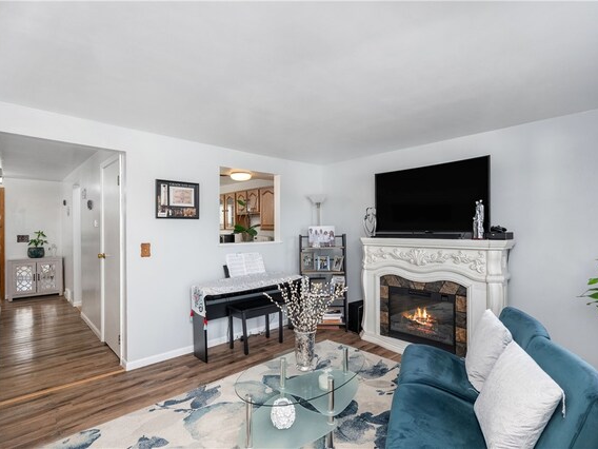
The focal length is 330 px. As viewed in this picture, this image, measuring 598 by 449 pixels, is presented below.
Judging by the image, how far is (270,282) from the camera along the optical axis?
395 cm

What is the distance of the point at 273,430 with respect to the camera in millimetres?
1936

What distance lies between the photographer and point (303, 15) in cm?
155

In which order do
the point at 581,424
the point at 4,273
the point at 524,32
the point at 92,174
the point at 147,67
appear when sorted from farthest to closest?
the point at 4,273 > the point at 92,174 > the point at 147,67 > the point at 524,32 > the point at 581,424

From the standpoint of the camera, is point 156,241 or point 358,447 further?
point 156,241

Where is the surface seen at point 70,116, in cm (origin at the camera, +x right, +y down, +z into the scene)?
(-203, -96, 293)

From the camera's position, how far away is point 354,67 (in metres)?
2.07

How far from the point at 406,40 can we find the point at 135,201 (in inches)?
113

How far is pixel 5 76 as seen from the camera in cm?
217

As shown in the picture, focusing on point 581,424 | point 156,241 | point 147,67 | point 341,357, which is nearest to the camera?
point 581,424

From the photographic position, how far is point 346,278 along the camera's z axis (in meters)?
4.92

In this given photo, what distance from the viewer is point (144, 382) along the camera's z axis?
10.0 feet

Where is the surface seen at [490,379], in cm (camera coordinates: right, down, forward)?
(95, 77, 163)

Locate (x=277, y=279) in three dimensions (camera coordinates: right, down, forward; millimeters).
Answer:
(-268, 686, 4102)

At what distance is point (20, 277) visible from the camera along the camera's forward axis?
6376 millimetres

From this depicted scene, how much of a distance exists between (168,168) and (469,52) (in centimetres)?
299

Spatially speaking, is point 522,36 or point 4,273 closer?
point 522,36

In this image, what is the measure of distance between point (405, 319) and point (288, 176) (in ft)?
8.29

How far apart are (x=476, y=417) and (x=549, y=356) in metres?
0.49

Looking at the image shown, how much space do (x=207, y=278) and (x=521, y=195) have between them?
352 cm

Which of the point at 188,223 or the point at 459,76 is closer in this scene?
the point at 459,76

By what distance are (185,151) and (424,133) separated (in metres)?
2.66

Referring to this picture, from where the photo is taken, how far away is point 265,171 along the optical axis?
4.58 m
